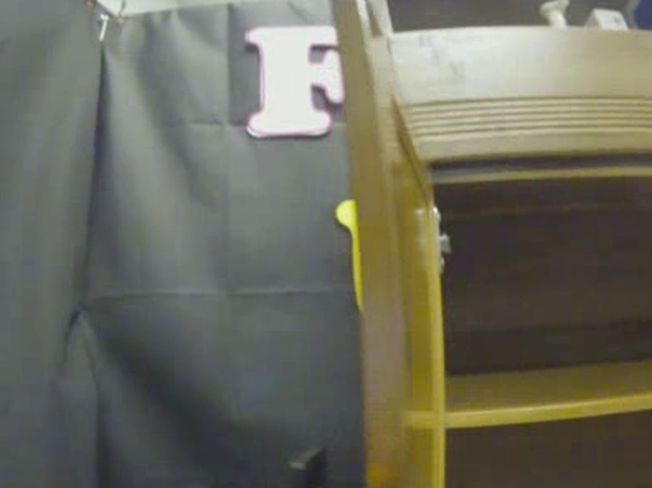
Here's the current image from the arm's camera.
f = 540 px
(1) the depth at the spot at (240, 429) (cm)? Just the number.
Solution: 95.3
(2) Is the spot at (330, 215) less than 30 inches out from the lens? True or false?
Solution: False.
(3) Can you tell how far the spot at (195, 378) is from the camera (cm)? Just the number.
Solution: 95.5
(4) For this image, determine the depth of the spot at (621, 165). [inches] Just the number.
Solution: 16.9
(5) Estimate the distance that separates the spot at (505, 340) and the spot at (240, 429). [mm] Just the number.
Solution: 538
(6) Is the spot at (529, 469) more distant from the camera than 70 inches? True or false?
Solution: False.
